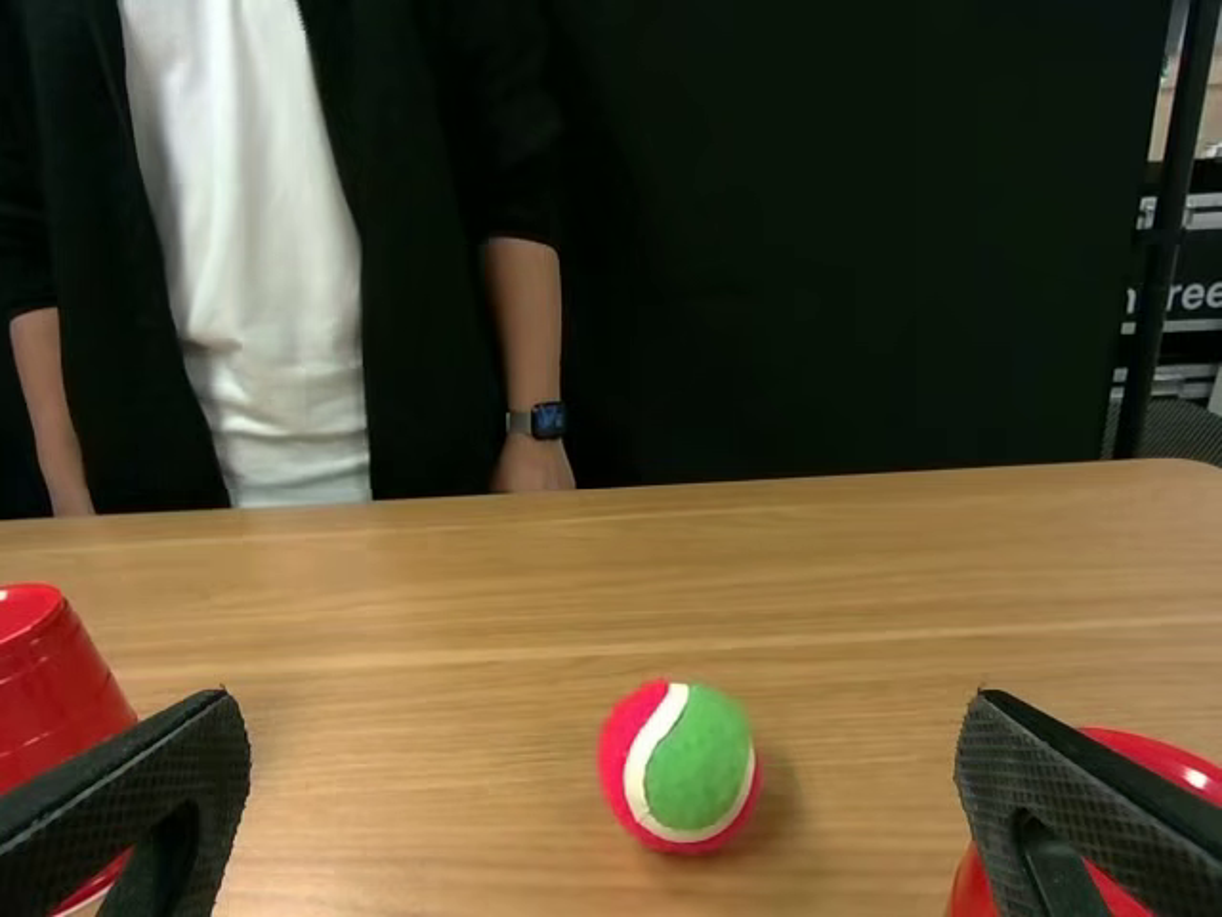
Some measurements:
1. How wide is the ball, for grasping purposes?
Maybe 62 mm.
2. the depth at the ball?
That's 273 mm.
